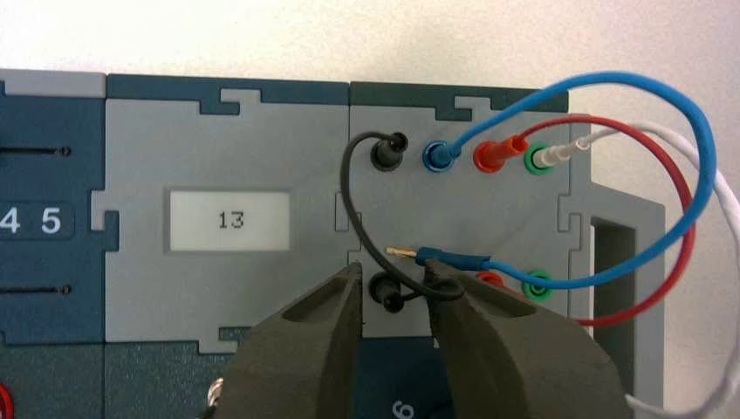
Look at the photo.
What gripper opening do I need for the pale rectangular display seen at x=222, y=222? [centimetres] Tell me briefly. Just about 2.5 centimetres.
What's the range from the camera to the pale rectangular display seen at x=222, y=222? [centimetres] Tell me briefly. 15.7 centimetres or so.
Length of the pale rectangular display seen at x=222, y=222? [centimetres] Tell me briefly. Roughly 4.9 centimetres.
